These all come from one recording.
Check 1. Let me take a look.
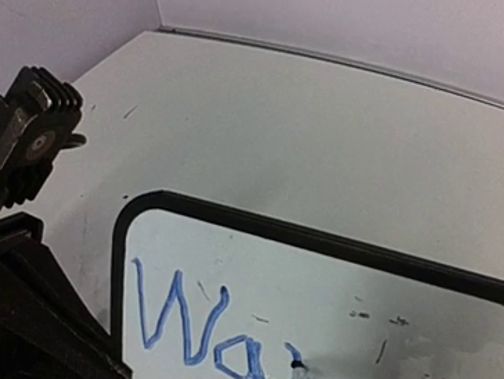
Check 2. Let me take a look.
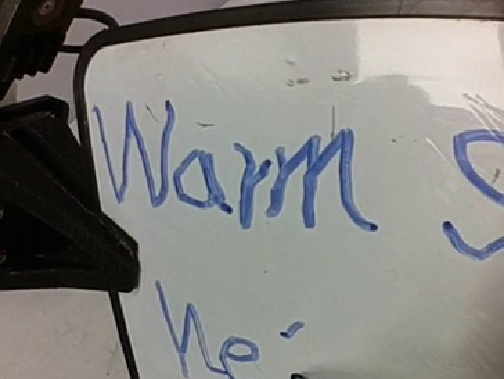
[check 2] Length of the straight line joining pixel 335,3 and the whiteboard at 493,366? around 10.1 cm
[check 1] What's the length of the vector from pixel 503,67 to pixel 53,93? around 51.8 cm
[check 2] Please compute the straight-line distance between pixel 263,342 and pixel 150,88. around 8.9 cm
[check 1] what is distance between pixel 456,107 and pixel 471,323 around 43.8 cm
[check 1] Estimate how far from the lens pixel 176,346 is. around 16.3 cm
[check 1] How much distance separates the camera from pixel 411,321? around 12.9 cm
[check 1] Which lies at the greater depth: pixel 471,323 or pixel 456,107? pixel 456,107
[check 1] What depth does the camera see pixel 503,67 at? around 50.9 cm
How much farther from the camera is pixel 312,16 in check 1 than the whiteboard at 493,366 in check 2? 51.6 cm
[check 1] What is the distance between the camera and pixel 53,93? around 16.8 cm
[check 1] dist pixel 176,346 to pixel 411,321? around 8.3 cm
